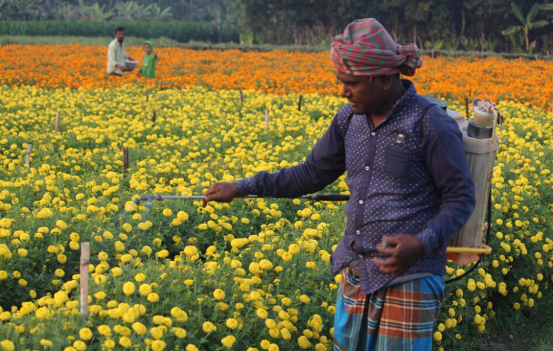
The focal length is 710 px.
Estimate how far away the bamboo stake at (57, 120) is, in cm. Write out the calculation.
Edge pixels: (57, 110), (56, 132)
Actual size ≈ 29.0 cm
Apparent size = √((57 - 56)² + (132 - 110)²) = 22 px
Depth = focal length · actual size / apparent size = 710 · 29.0 / 22 = 935.9 cm
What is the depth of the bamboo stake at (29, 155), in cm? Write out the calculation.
Edge pixels: (29, 143), (26, 167)
Actual size ≈ 23.7 cm
Apparent size = √((29 - 26)² + (167 - 143)²) = 24 px
Depth = focal length · actual size / apparent size = 710 · 23.7 / 24 = 701.1 cm
